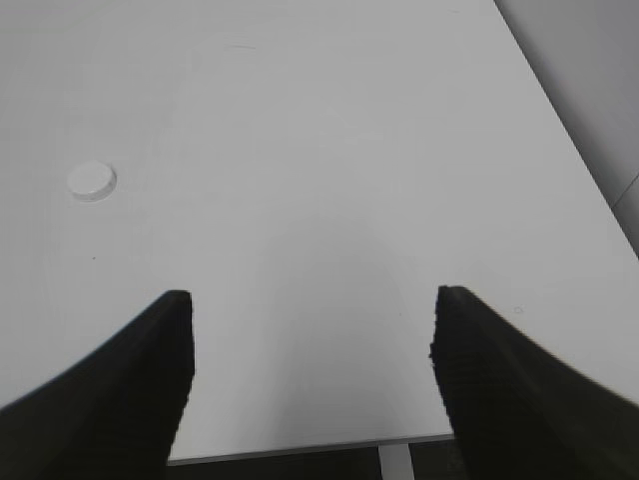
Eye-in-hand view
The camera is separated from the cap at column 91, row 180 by 449 mm.
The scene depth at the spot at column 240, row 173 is 466 mm.
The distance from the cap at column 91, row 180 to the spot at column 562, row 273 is 421 mm.
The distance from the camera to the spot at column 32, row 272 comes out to 397 mm.
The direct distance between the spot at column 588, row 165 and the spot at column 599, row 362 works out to 247 mm.
